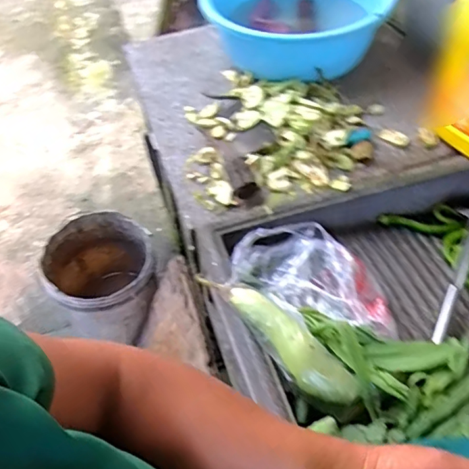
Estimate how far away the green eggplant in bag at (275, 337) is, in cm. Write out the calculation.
Opposite edges: (198, 279), (358, 401)
Real size: about 25.1 cm
Apparent size = sqrt((358 - 198)^2 + (401 - 279)^2) = 201 px
Focal length: about 500 px
Distance = focal length * real size / apparent size = 500 * 25.1 / 201 = 62.4 cm
